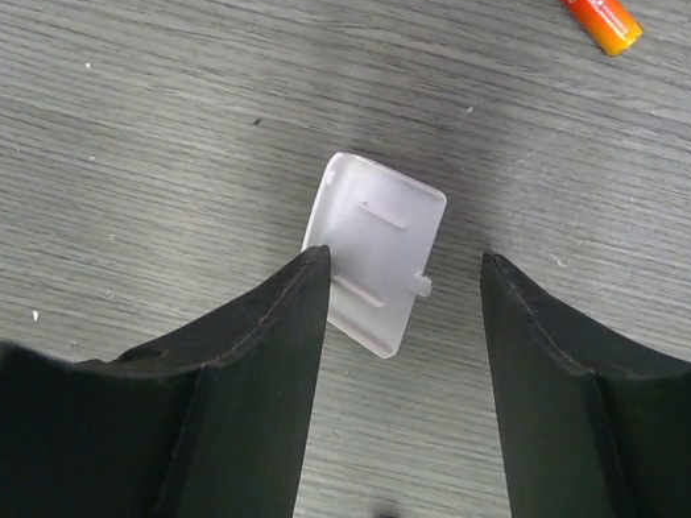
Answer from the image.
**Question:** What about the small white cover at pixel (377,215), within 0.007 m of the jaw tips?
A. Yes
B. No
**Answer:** B

